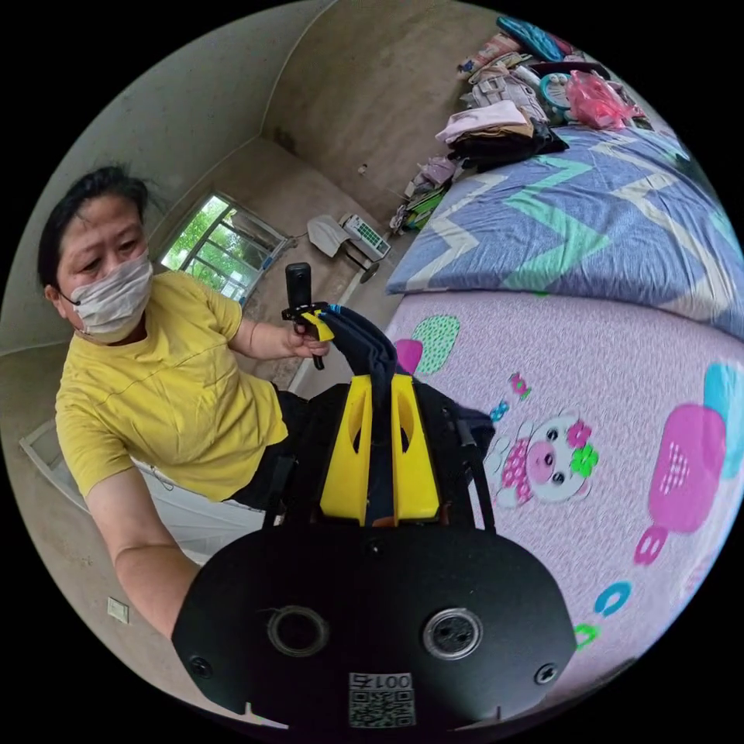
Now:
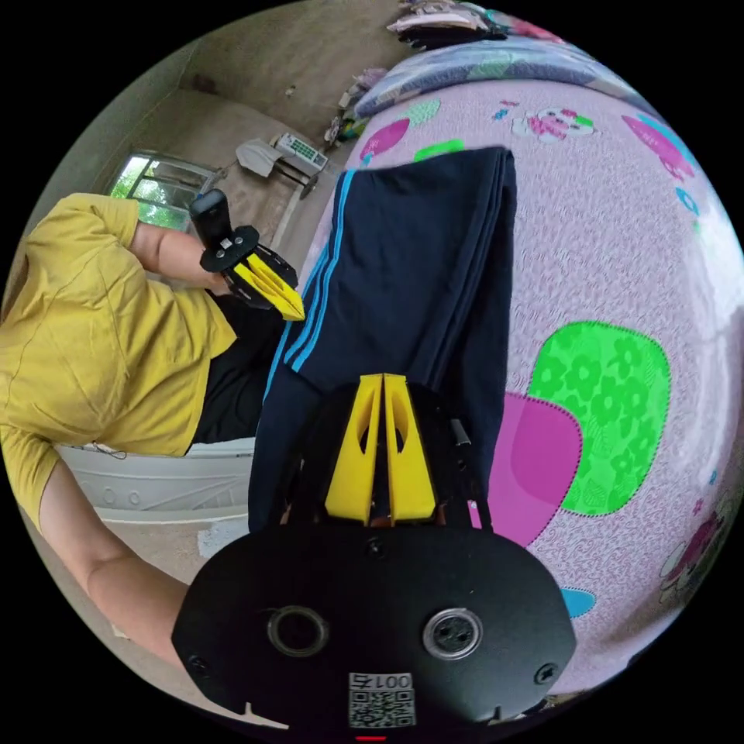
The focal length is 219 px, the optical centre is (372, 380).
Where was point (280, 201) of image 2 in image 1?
[342, 280]
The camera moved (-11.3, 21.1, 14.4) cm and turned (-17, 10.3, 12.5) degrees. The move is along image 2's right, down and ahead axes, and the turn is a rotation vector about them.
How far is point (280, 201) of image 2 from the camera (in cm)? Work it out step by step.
Match in image 1: (342, 280)
Lens distortion: too large to triangulate
Depth by eye ≈ 192.8 cm
